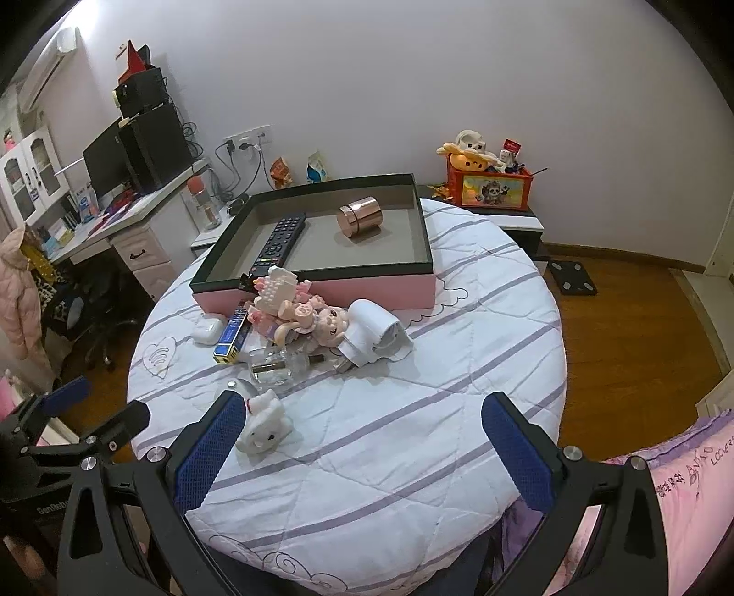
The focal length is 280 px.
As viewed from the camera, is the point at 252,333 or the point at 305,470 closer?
the point at 305,470

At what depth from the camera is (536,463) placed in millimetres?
63

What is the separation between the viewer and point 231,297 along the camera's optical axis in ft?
0.99

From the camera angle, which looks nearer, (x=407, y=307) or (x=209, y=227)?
(x=407, y=307)

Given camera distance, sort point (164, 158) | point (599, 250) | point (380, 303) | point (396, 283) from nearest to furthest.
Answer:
point (396, 283)
point (380, 303)
point (164, 158)
point (599, 250)

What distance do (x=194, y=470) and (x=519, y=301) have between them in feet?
1.04

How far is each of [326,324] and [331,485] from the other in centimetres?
13.5

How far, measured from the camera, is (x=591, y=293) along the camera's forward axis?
1126 millimetres

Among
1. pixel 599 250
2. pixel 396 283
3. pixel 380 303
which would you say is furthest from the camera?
pixel 599 250

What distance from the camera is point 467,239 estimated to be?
0.36 meters

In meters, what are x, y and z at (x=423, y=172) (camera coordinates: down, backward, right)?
(-0.643, -1.144, 0.277)

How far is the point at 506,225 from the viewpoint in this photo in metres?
0.91

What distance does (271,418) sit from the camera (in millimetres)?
202

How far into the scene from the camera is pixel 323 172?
3.745ft

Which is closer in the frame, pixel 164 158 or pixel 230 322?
pixel 230 322

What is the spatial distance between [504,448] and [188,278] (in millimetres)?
475

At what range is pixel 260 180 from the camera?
3.996ft

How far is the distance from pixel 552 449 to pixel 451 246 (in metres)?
0.32

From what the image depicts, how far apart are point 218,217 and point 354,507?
4.205 feet

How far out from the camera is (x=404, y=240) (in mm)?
377

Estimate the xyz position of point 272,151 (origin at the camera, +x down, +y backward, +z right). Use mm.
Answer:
(-755, -1113, -416)

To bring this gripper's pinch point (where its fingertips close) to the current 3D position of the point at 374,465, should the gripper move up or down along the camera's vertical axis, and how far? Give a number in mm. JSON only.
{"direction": "down", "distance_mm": 80}

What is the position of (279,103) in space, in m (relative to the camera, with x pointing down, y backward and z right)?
(-0.911, -0.936, -0.355)

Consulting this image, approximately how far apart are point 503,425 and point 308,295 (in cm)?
21.7

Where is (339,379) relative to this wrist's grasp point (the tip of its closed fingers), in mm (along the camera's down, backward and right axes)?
(23, -126, -22)

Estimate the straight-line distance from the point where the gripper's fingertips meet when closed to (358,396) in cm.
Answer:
11.5

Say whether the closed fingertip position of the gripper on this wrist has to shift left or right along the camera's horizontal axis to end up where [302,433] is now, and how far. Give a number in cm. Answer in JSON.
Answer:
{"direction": "left", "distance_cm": 5.2}
